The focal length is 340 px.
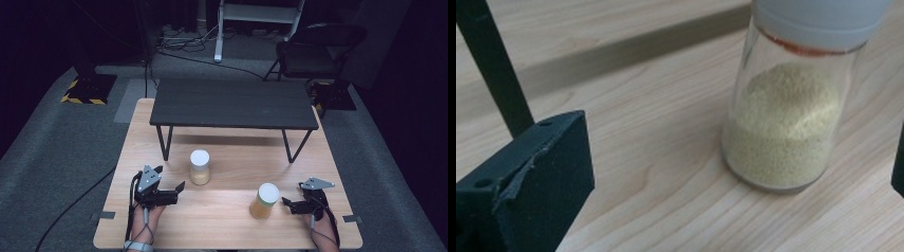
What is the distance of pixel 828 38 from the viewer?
5.70 inches

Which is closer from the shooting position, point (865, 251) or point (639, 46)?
point (865, 251)

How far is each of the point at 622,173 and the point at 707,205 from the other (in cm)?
6.3

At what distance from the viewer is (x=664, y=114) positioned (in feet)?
0.906

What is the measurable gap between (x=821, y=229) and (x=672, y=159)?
10.8cm

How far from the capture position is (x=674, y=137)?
259mm

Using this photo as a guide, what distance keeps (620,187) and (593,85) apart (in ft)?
0.354

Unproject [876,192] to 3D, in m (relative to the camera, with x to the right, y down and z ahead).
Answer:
(0.130, 0.045, 0.215)

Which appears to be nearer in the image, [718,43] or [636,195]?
[636,195]

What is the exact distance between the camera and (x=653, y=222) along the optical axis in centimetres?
21.2

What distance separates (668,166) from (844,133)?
0.139m

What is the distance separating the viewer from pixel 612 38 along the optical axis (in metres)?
0.348

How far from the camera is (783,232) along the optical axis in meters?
0.202

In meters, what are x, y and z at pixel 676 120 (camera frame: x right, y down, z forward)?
(-0.003, -0.004, 0.272)

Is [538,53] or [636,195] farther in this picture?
[538,53]

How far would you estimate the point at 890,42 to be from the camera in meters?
0.346

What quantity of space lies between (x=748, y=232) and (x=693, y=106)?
11.6cm

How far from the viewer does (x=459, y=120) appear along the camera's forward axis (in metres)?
0.273

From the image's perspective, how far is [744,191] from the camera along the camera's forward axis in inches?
8.80

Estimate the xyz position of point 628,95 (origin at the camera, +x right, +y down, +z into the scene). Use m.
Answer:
(-0.042, -0.026, 0.291)

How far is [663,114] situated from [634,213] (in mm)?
88
